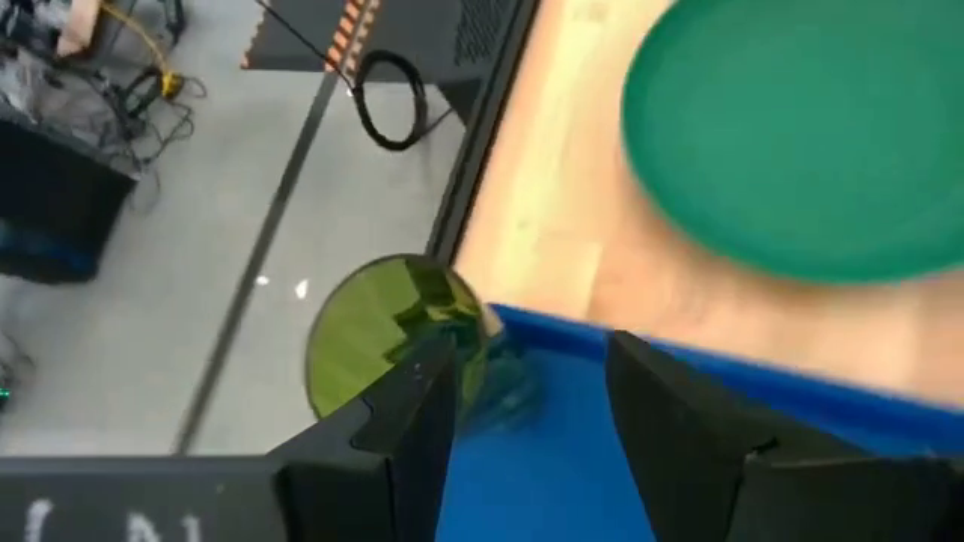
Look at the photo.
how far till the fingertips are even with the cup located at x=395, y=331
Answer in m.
0.100 metres
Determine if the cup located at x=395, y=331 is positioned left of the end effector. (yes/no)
Yes
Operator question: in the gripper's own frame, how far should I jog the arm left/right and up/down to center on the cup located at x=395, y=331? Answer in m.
0.051 metres left; 0.043 metres down
